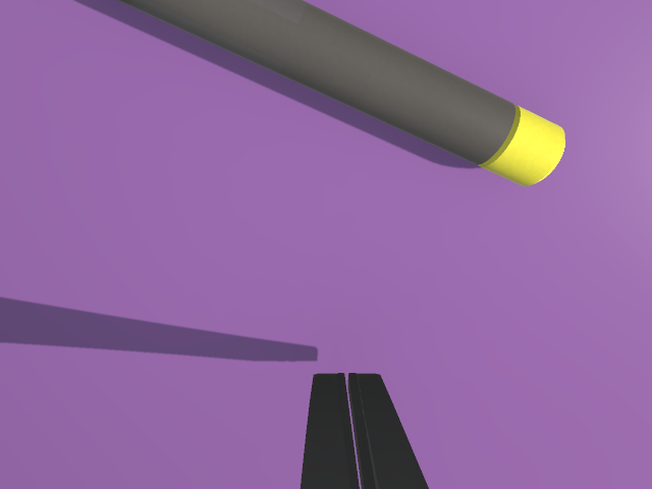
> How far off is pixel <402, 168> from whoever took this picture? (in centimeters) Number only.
8.9
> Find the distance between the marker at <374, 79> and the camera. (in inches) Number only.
2.8
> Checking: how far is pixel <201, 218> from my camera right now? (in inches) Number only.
3.6
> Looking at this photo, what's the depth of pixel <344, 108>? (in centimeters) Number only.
8.4
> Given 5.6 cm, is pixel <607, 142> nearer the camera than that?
no
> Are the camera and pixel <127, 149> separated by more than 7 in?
no
